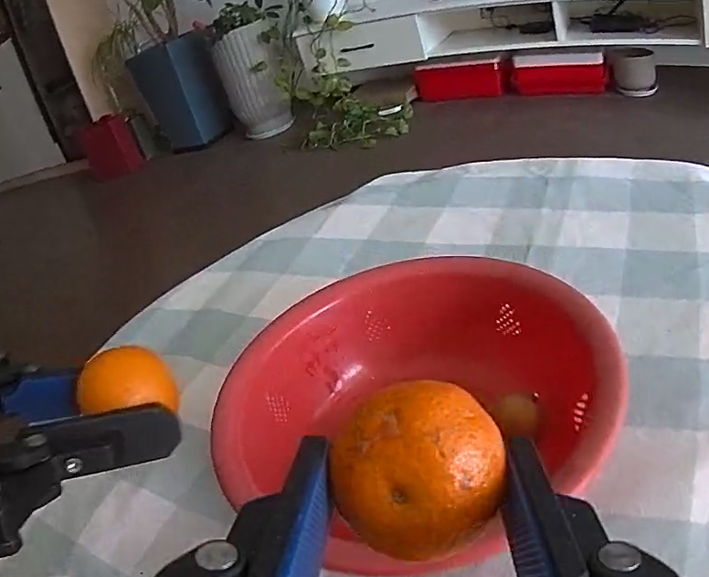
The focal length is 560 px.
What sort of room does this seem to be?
A home living room
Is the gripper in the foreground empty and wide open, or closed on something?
Closed on an orange fruit
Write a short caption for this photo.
Robot gripper holding fruit over a bowl
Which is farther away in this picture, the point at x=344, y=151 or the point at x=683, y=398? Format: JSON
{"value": "point at x=344, y=151"}
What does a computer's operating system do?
It manages the computer's hardware and lets other programs run.
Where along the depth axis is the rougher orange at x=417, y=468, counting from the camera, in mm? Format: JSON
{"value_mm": 100}
